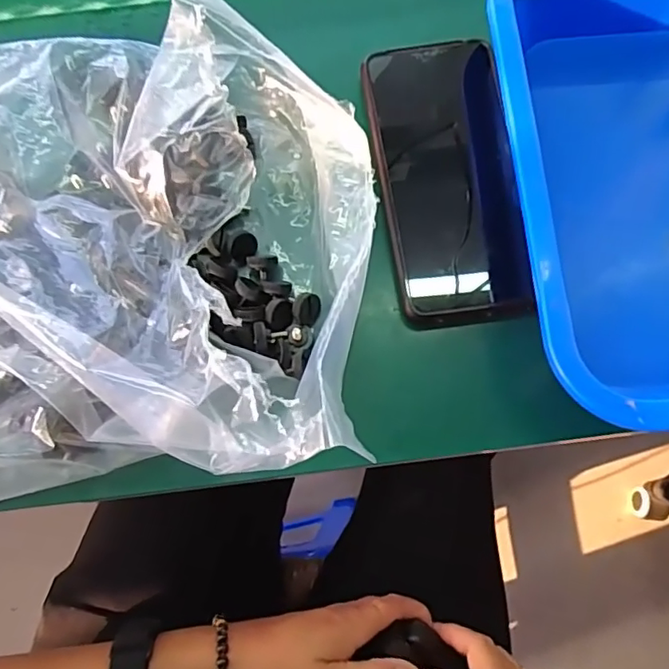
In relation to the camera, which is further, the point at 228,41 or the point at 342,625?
the point at 342,625

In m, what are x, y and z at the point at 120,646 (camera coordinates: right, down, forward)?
(-0.132, 0.192, 0.332)

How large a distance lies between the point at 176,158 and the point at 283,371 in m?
0.113

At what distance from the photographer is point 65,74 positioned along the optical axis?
0.303 m

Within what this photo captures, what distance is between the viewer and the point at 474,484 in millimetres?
567

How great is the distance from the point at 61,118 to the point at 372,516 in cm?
43.3

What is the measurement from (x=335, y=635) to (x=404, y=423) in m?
0.168

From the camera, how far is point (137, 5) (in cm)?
36.4

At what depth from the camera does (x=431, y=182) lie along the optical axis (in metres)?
0.519

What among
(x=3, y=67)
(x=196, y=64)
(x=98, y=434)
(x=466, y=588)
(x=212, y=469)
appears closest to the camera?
(x=212, y=469)

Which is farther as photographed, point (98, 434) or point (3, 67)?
point (3, 67)

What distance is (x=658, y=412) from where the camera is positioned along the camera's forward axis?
24.9 cm

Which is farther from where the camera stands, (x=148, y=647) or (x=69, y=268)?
(x=148, y=647)

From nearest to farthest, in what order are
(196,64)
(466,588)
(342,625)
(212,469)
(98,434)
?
(212,469)
(98,434)
(196,64)
(342,625)
(466,588)

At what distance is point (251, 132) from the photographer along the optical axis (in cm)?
34.0

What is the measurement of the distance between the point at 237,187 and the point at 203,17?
3.05 inches

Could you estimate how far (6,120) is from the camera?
0.277 meters

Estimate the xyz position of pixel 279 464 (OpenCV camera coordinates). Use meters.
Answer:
(-0.025, 0.058, 0.248)

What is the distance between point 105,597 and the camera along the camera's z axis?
0.420 m

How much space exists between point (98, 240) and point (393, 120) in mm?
311

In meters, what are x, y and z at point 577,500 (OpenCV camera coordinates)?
(0.430, 0.302, 1.025)

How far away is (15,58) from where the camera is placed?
1.056 feet

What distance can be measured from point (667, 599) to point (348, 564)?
0.752m
